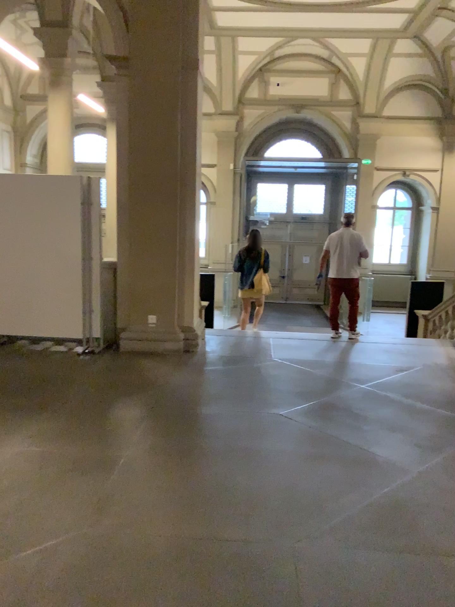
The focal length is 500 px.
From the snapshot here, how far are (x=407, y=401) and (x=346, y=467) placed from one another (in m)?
1.44

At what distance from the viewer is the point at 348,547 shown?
238 centimetres

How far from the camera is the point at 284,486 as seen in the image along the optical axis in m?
2.90

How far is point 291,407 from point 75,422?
5.57 ft

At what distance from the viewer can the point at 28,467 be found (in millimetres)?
3029

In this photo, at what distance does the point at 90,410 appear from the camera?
12.9 ft

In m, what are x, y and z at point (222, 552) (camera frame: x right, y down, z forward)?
(-0.03, 1.15, 2.31)

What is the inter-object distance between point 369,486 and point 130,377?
2587 mm

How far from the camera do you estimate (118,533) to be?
7.96 ft

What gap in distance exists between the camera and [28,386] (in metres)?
4.36

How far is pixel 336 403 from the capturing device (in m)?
4.27

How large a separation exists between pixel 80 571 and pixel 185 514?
60cm

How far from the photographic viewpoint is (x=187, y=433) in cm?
357

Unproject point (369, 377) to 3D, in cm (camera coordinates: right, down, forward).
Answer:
(140, 74, 499)

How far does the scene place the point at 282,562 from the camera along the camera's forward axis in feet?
7.39

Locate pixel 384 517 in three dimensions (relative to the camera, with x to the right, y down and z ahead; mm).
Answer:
(813, 1124, 2635)
